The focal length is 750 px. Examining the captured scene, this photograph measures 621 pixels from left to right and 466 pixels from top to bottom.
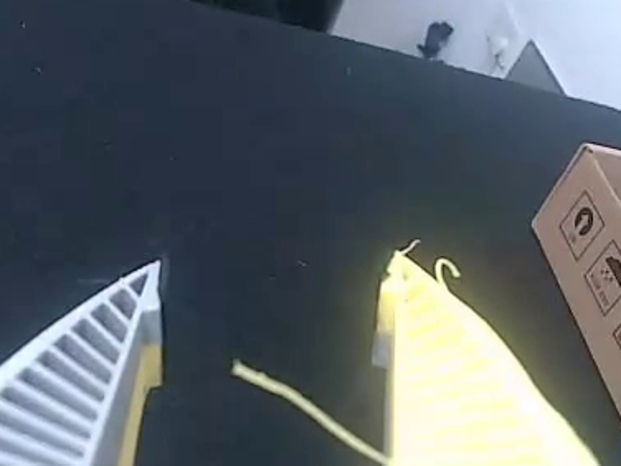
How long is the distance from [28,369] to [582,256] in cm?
32.7

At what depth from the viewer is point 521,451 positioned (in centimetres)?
9.1

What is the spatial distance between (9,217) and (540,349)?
9.58 inches

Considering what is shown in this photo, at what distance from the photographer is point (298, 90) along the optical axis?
1.568ft

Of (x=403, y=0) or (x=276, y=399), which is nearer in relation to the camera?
(x=276, y=399)

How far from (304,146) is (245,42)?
0.398ft

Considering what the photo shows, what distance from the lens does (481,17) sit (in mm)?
1765

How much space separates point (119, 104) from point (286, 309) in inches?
6.52

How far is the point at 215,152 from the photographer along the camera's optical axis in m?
0.399

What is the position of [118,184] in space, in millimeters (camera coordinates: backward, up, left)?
(-355, 23, 93)

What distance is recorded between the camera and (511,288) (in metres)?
0.380

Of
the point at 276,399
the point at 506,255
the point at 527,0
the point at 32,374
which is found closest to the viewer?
the point at 32,374

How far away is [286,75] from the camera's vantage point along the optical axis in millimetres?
489

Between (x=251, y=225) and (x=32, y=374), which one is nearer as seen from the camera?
(x=32, y=374)

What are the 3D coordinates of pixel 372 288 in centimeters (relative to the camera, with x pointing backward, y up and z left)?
(-35.0, -2.5, -2.8)

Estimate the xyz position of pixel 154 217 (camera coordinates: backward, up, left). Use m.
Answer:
(-0.344, 0.007, 0.072)

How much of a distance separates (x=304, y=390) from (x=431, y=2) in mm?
1698

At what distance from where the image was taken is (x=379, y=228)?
38.8cm

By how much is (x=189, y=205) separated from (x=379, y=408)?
13.2 cm

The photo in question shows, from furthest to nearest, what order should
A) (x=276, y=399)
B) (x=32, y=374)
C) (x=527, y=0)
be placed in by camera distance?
(x=527, y=0), (x=276, y=399), (x=32, y=374)

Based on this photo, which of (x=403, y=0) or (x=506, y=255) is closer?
(x=506, y=255)

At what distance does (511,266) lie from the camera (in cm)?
39.4

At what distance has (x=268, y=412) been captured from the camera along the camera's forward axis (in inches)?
10.97
